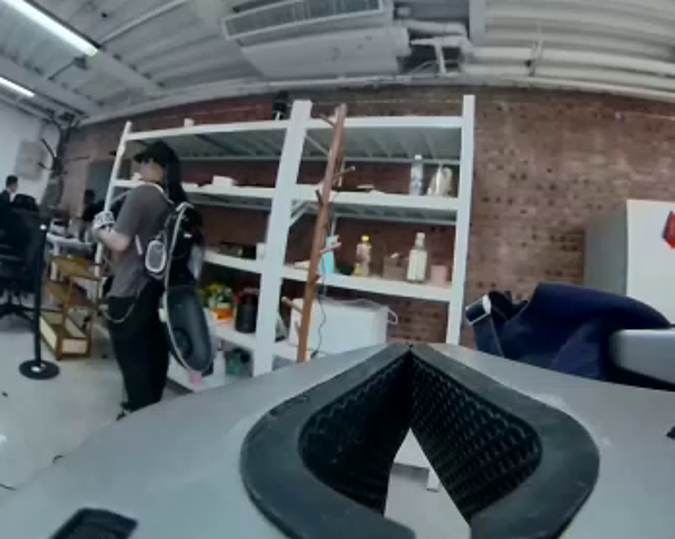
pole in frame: true
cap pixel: 567,322
